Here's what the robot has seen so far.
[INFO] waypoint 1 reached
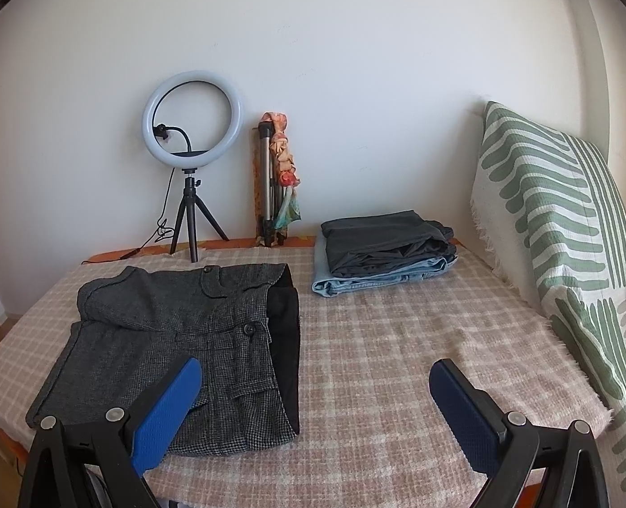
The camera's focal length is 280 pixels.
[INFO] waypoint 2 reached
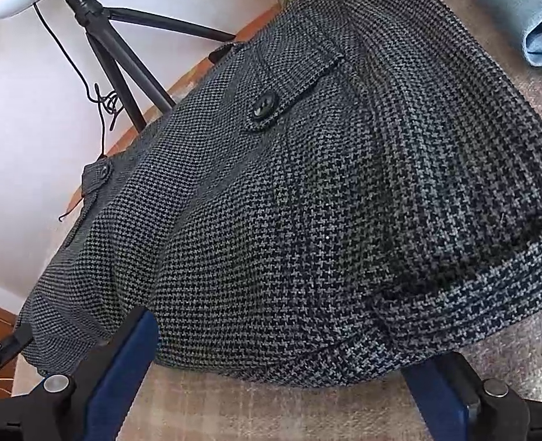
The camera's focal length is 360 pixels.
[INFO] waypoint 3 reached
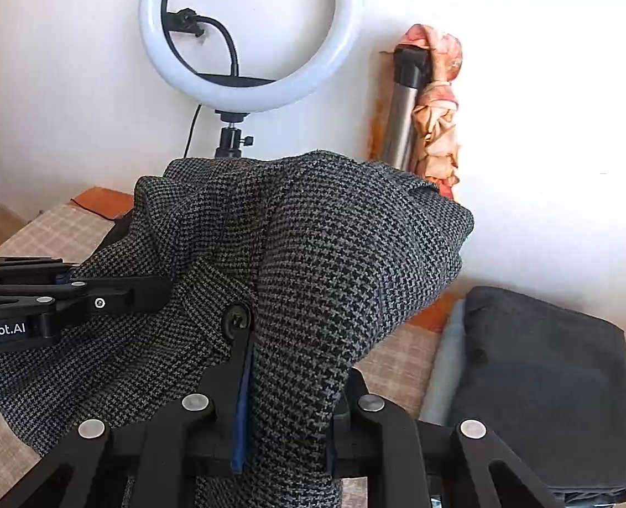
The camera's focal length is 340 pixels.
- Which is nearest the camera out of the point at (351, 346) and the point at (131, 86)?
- Pretty sure it's the point at (351, 346).
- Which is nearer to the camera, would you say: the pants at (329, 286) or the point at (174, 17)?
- The pants at (329, 286), by the look of it.
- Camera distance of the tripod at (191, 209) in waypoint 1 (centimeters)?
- It's 60.1 centimeters away.
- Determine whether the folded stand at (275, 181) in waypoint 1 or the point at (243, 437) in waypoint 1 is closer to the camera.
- The point at (243, 437) in waypoint 1 is closest.
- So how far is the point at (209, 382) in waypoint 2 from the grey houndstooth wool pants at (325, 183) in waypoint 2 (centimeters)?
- Roughly 11.9 centimeters in a straight line.
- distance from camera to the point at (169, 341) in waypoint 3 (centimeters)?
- About 13.9 centimeters from the camera.
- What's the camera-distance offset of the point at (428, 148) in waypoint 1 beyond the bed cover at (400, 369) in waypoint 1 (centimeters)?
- About 32.5 centimeters.
